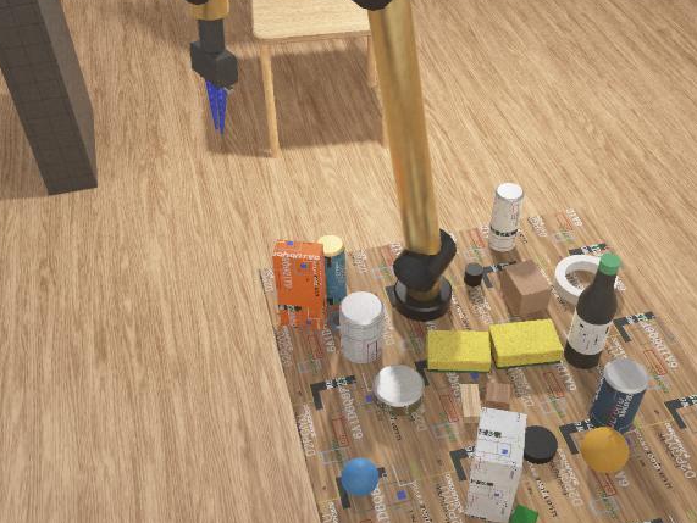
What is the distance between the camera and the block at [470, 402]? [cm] approximately 130 cm
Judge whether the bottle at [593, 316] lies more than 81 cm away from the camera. yes
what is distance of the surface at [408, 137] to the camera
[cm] approximately 121 cm
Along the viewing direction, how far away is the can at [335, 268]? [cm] approximately 141 cm
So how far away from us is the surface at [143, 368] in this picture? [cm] approximately 215 cm
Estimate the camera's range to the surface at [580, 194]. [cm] approximately 260 cm
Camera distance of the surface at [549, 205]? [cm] approximately 257 cm
